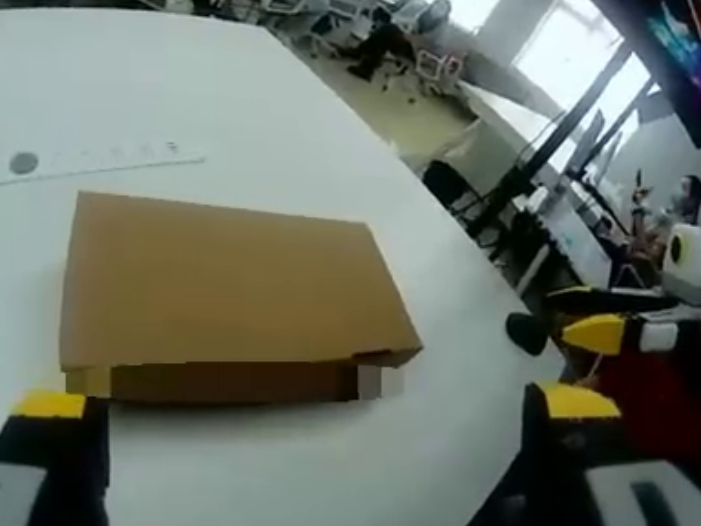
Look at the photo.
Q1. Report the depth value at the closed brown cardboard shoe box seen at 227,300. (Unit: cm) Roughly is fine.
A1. Approx. 28 cm

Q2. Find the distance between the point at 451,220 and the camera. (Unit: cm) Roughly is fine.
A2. Approx. 75 cm

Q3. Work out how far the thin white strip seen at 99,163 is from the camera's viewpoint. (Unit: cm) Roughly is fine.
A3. Approx. 39 cm

